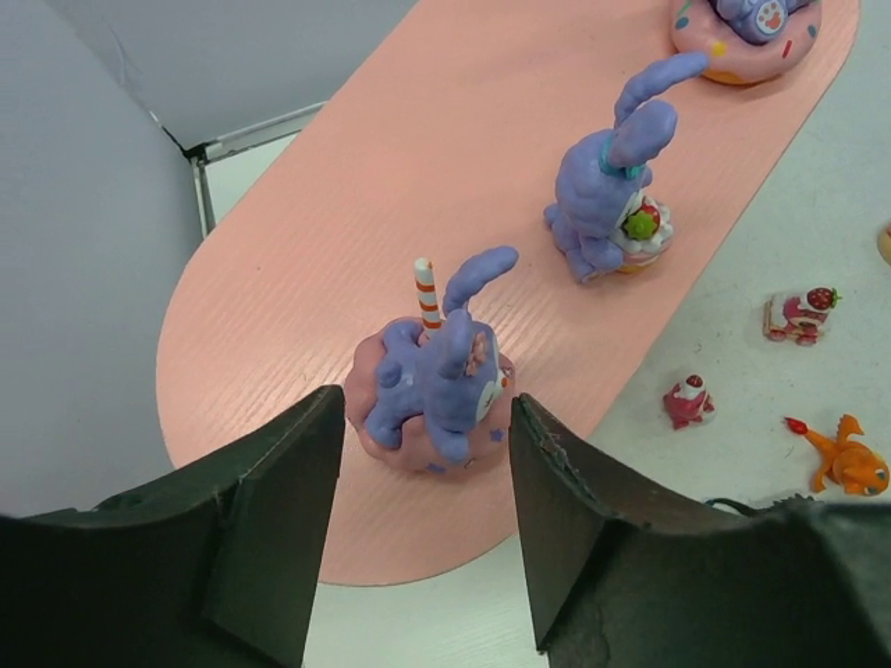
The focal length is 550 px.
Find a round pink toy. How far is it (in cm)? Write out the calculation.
Pixel: (787, 24)
Opposite edges: (674, 42), (813, 42)
Apparent span = 813 - 674 = 139 px
True span: about 5.4 cm
Depth = focal length * true span / apparent span = 550 * 5.4 / 139 = 21.4 cm
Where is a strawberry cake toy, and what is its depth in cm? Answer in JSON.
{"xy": [797, 316], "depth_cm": 51.0}
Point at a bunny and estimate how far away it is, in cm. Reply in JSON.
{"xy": [604, 174], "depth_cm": 17.1}
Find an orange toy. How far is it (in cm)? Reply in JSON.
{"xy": [852, 465], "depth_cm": 45.6}
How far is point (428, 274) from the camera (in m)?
0.170
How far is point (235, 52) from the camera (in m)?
0.616
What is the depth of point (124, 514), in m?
0.066
